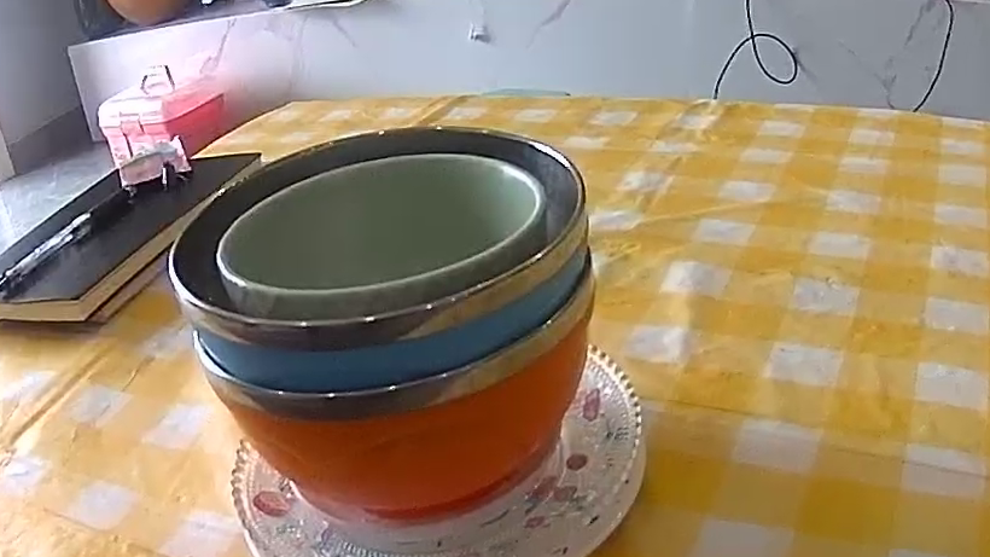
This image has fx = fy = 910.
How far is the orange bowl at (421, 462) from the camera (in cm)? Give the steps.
True span ~ 9.5 cm
Edge pixels: (253, 446), (577, 383)
Span in the image = sqrt((577 - 253)**2 + (446 - 383)**2) = 330 px
Depth = focal length * true span / span in the image = 910 * 9.5 / 330 = 26.2 cm
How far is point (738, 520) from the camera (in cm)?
29.3
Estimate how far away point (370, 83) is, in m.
1.796
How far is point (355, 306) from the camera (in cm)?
21.3
